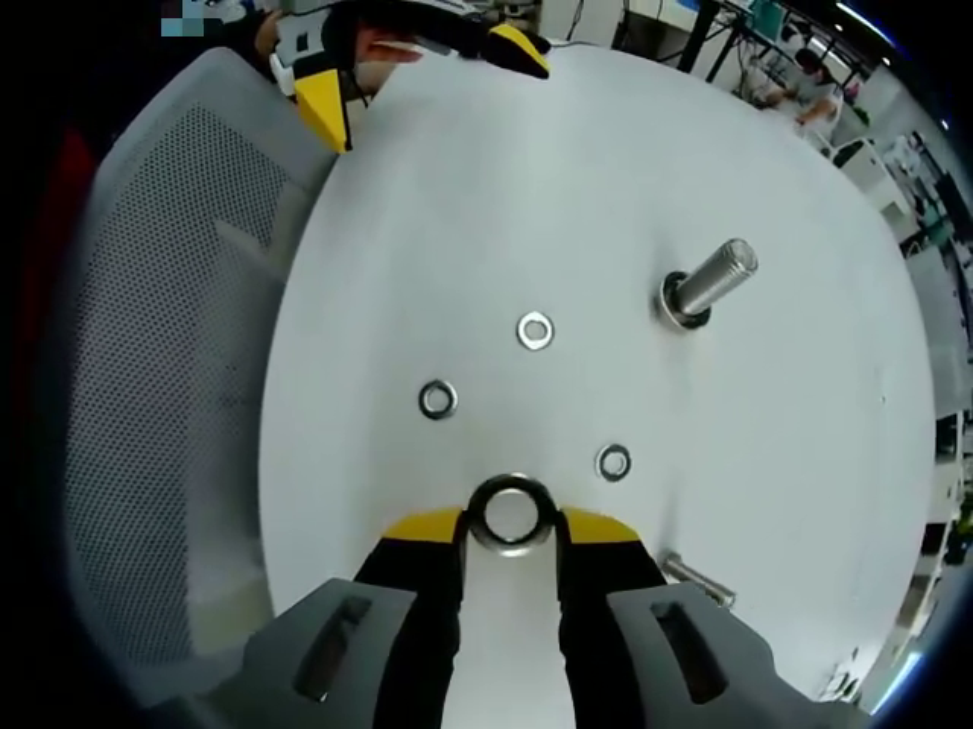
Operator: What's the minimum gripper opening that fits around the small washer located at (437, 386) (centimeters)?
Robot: ~1.9 cm
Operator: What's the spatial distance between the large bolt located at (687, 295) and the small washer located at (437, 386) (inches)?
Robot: ~5.4 in
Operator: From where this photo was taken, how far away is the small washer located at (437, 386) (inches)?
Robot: ~6.2 in
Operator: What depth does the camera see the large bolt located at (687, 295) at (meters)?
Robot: ~0.144 m
